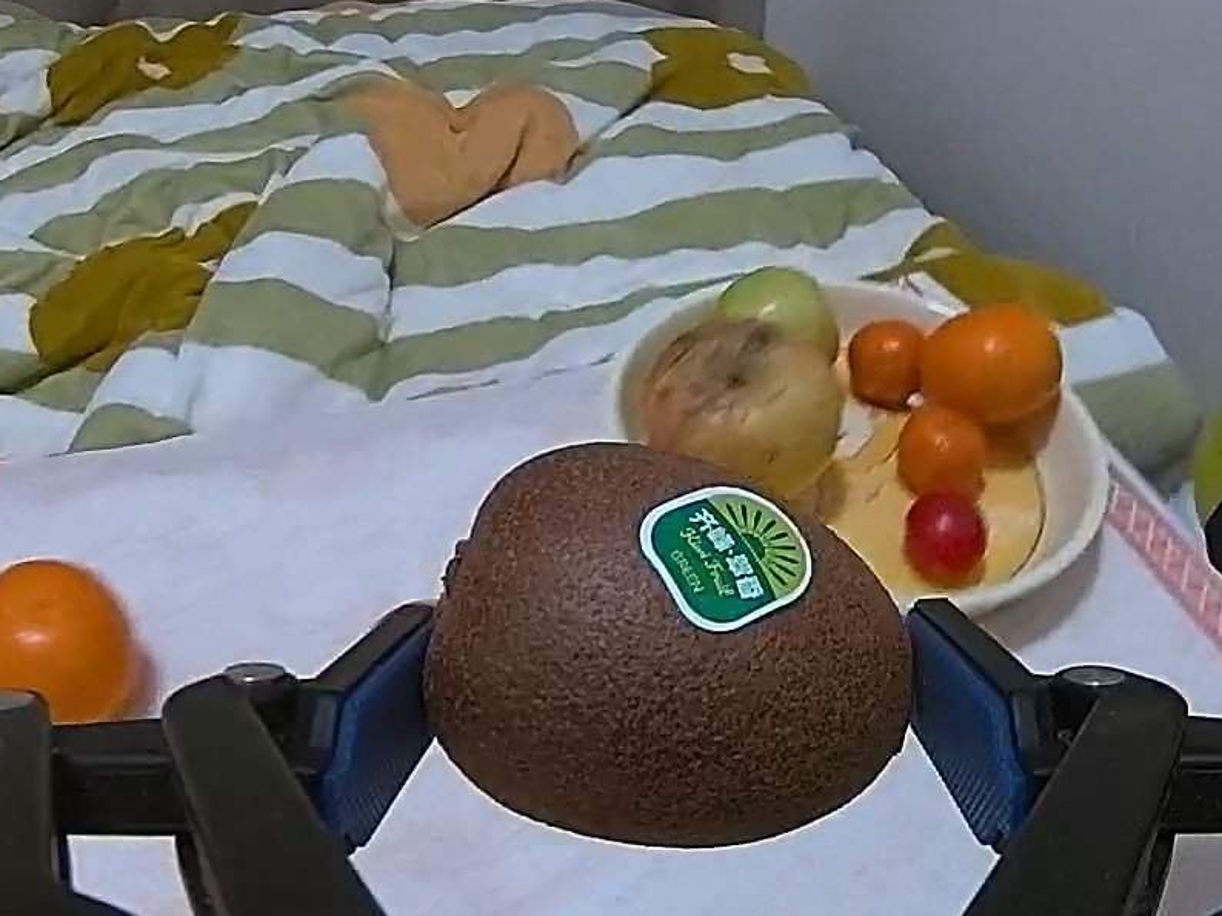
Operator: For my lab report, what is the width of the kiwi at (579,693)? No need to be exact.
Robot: 6 centimeters
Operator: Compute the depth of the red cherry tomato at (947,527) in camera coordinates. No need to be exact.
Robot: 41 centimeters
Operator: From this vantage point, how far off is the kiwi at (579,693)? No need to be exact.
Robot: 12 centimeters
